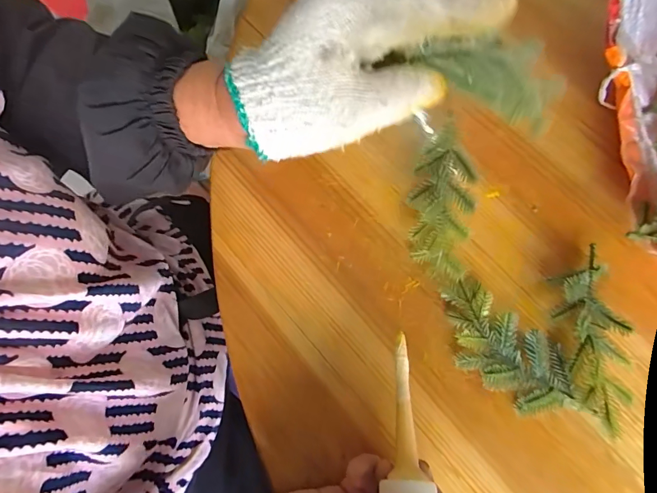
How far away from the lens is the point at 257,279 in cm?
30.7

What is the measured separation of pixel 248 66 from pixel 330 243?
0.139m

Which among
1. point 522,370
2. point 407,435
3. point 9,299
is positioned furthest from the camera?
point 522,370

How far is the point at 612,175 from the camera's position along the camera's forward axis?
34.1 centimetres

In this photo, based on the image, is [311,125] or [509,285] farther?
[509,285]

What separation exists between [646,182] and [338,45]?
0.260 metres

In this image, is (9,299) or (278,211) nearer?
(9,299)

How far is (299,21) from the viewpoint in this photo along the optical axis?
21.6 cm

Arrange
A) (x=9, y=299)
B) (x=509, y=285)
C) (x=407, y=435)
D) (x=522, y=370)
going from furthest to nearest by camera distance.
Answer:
(x=509, y=285) > (x=522, y=370) > (x=407, y=435) > (x=9, y=299)

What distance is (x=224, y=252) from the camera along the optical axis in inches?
12.43

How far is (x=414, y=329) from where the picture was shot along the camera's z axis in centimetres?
29.9

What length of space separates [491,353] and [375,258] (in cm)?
10.3

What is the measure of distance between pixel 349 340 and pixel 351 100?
0.164 m

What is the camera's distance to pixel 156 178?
0.274m

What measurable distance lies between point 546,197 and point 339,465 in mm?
257

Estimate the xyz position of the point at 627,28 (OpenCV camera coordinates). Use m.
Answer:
(0.221, -0.161, 0.306)

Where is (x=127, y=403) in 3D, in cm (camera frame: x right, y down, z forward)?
(-14.0, 10.9, 28.8)

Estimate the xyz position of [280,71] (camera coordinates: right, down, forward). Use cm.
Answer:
(-2.6, -9.3, 22.1)

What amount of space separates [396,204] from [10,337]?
10.05 inches

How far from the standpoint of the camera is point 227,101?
24.4 cm

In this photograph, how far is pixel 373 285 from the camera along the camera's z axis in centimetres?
30.9

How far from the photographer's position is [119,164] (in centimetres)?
25.4
